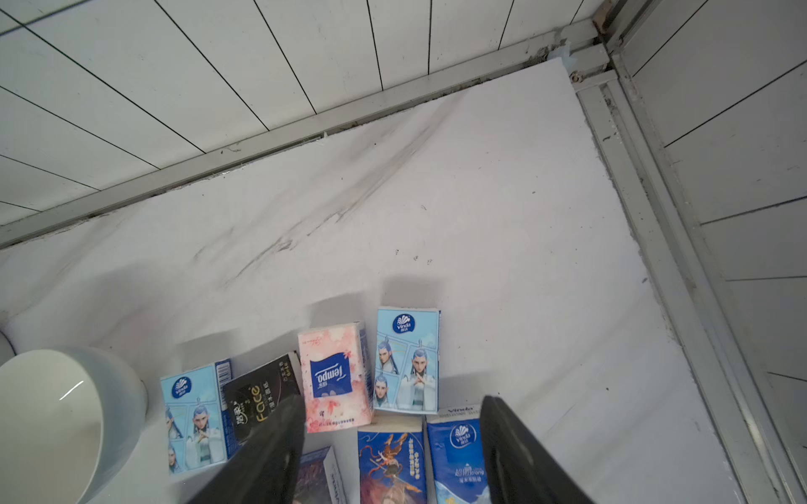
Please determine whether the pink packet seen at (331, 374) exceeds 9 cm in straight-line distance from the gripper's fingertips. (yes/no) yes
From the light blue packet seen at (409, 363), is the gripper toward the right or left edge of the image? left
